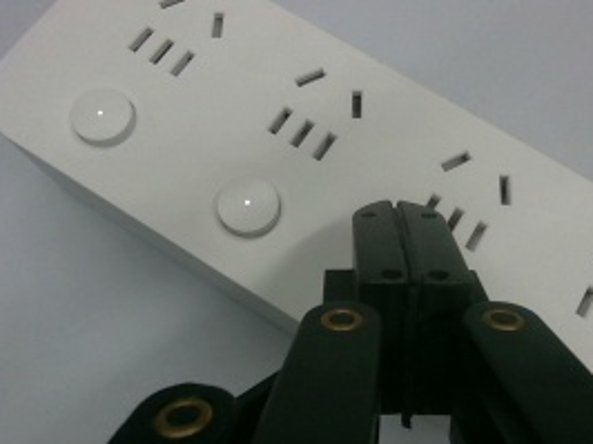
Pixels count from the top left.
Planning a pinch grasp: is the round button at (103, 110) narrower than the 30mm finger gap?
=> yes
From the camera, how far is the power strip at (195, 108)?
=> 117mm
